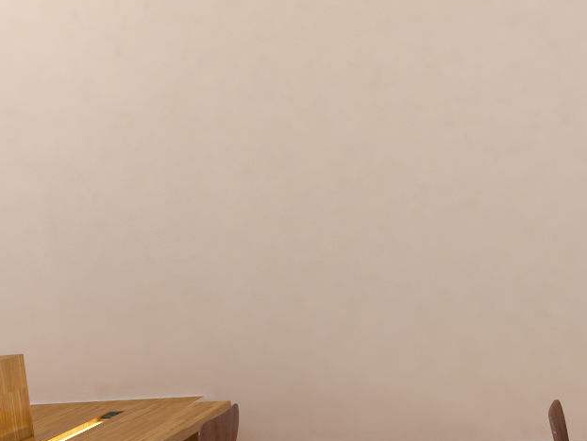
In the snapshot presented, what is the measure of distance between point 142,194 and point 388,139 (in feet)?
5.54

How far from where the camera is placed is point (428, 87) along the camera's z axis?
493 centimetres

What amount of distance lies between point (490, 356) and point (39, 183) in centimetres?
325

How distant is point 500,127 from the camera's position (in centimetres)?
481

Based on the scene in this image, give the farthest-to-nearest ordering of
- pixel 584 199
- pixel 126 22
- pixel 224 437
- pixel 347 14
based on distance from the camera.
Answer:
pixel 126 22, pixel 347 14, pixel 584 199, pixel 224 437

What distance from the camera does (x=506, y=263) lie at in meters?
4.83

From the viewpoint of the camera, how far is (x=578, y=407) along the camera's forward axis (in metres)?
4.73

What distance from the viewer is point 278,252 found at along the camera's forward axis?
527 centimetres

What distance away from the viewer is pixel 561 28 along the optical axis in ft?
15.4

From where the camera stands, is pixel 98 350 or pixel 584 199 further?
pixel 98 350

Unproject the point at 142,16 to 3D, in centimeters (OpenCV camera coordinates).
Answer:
(-101, -135, 552)

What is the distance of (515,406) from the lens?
15.9 ft

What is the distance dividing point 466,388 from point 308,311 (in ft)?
3.41

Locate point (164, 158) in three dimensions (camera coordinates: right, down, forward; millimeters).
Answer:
(-854, -413, 5505)

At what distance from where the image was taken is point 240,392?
17.7 ft

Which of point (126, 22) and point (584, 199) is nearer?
point (584, 199)

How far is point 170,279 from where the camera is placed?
218 inches

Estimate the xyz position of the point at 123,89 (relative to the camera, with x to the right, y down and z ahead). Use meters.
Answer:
(-1.15, -0.89, 5.59)

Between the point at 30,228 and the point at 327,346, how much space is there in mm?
2322

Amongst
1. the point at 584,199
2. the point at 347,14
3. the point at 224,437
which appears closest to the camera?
the point at 224,437

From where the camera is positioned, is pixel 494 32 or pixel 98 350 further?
pixel 98 350

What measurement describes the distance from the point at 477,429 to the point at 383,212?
1365mm

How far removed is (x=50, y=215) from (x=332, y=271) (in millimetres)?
2096
